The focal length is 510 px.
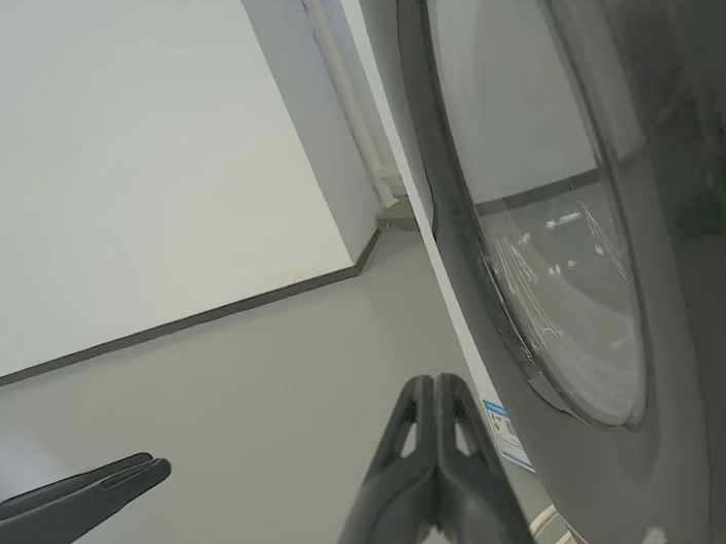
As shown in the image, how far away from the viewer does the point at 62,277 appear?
6.001 feet

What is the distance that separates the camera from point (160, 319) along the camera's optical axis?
1820 millimetres

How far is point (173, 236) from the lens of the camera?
1.718 meters

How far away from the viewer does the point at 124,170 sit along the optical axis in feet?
5.467

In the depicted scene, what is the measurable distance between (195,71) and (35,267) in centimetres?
91.0

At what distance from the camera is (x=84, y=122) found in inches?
63.64

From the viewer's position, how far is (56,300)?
6.111ft

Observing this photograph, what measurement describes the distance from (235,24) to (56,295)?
1119 millimetres

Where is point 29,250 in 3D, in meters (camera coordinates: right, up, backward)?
(-1.118, 0.067, -1.821)

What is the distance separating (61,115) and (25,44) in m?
0.201

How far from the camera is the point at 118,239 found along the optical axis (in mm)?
1760

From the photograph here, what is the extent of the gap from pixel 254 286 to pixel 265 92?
1.963ft

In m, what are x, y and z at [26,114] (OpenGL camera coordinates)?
(-1.000, 0.467, -1.633)

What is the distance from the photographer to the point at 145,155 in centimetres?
163.5

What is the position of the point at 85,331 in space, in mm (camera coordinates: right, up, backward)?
(-984, -216, -1896)

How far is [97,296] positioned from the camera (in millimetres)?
1836

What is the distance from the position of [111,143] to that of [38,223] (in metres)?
0.410
